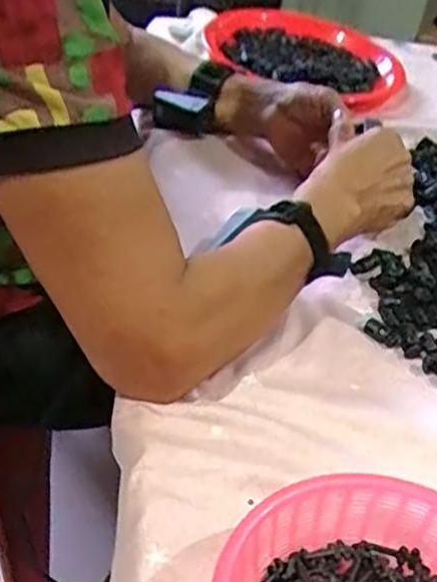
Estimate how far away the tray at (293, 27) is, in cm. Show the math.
Endpoints: (210, 21), (402, 93)
True size ~ 26.6 cm
Size in the image = sqrt((402 - 210)**2 + (93 - 21)**2) = 205 px
Focal length ~ 700 px
Distance = focal length * true size / size in the image = 700 * 26.6 / 205 = 90.8 cm
